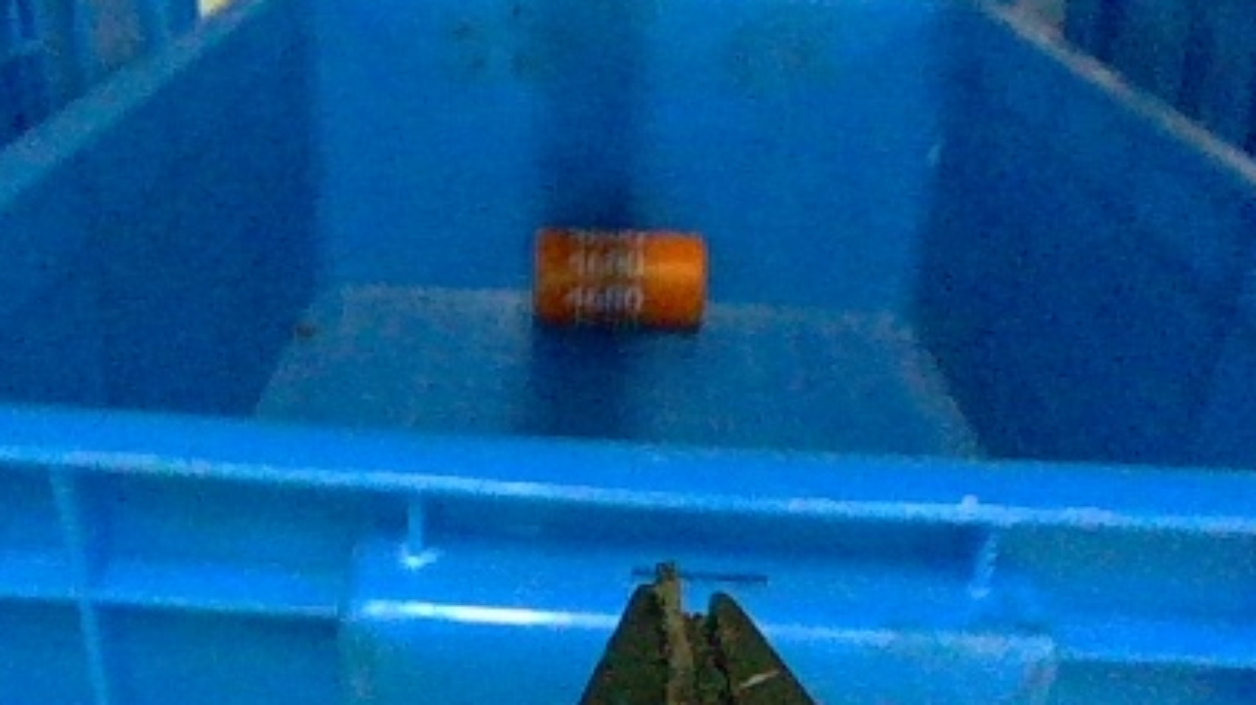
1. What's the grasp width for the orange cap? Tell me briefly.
42 mm
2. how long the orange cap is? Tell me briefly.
It's about 76 mm long.
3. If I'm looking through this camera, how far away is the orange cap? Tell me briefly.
Roughly 564 mm.
